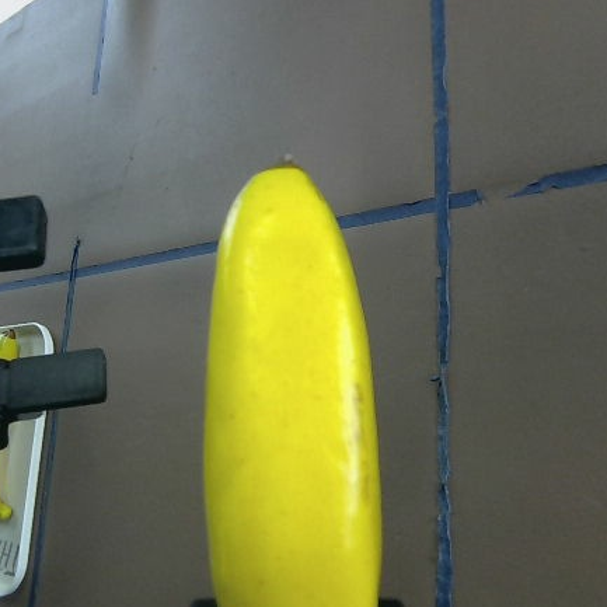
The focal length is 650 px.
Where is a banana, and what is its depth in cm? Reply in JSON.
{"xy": [293, 501], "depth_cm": 12.2}
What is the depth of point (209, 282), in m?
0.54
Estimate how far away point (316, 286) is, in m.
0.14
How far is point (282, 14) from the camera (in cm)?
54.7
